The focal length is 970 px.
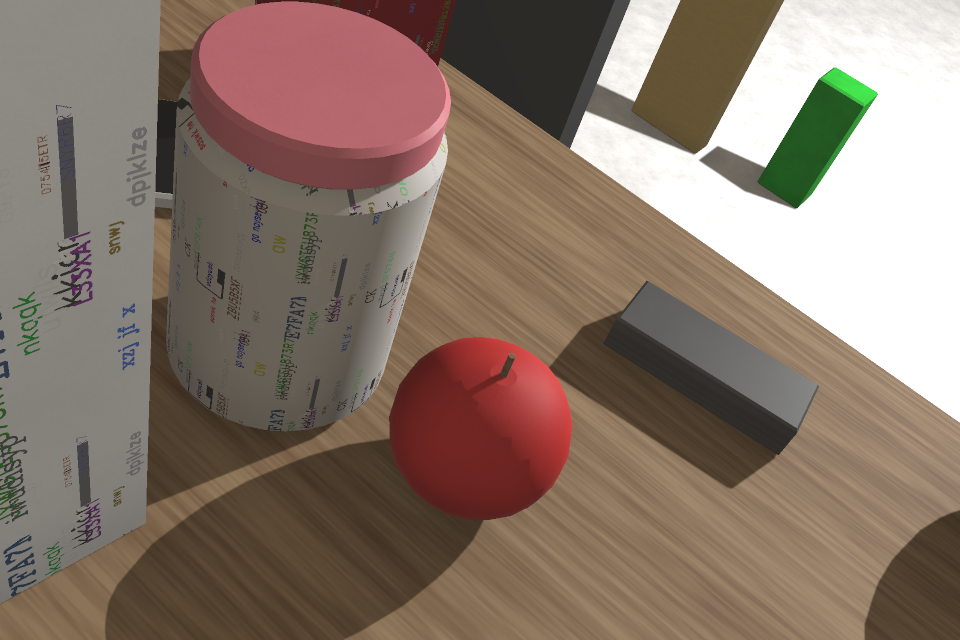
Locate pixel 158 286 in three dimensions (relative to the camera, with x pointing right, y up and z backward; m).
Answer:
(-0.128, 0.013, -0.388)

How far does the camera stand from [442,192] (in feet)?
1.555

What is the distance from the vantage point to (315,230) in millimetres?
280

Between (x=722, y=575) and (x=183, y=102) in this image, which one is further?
(x=722, y=575)

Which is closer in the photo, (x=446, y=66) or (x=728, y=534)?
(x=728, y=534)

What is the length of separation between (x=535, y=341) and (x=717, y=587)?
0.126 meters

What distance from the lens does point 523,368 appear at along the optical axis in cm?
32.8

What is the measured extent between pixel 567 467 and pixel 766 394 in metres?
0.096

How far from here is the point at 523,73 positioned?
154.3cm

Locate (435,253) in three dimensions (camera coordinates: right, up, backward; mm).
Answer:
(-20, 30, -443)

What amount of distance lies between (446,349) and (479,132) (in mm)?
212

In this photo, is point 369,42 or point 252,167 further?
point 369,42

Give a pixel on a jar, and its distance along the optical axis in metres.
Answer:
[298, 209], 0.274 metres

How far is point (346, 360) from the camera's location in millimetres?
332

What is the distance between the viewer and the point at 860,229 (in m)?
1.964

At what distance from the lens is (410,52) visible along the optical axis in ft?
1.006

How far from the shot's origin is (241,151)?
0.269m
